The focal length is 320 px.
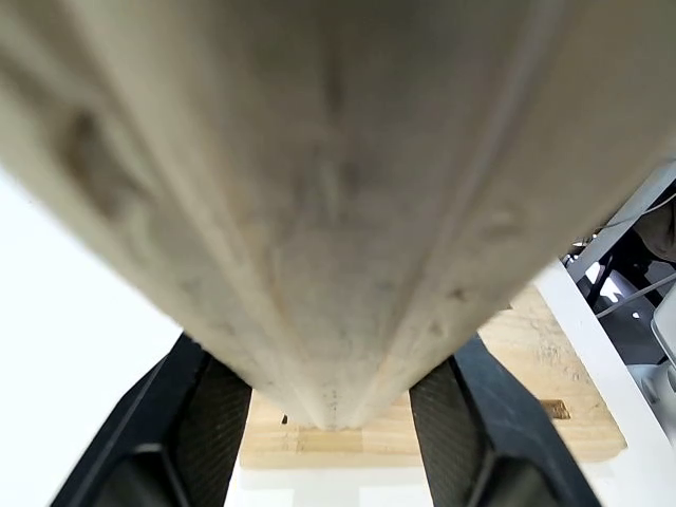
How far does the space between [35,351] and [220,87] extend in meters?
0.28

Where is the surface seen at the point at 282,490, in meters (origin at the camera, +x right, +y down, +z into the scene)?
(-0.033, 0.127, 0.191)

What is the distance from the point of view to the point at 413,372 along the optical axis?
70mm

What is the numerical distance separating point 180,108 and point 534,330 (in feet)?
1.11

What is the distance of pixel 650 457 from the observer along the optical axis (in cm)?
25.1

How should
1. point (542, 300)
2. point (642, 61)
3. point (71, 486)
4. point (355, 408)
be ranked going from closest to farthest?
point (642, 61) → point (71, 486) → point (355, 408) → point (542, 300)

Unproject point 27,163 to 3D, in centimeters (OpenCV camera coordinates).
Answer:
(-3.6, -1.3, 3.7)

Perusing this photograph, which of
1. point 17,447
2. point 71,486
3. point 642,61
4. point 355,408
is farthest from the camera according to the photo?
point 17,447

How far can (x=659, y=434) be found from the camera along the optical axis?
0.880 ft

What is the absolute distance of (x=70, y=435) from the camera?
190mm

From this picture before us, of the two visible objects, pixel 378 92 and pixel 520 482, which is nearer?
pixel 378 92

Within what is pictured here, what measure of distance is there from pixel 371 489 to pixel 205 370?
180mm

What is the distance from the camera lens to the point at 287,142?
3.5 centimetres

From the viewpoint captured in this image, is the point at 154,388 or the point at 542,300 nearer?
the point at 154,388

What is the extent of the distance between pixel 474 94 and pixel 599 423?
303 millimetres

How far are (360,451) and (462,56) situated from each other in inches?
7.97

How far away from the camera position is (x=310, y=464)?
190 millimetres

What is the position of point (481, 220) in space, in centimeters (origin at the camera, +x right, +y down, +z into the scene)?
(2.0, -0.8, 4.4)

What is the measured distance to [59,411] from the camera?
197 mm

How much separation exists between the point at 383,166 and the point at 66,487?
7.3 centimetres

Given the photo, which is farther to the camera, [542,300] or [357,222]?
[542,300]

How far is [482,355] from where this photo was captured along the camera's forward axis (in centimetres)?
7.0

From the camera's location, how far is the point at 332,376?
0.07 meters
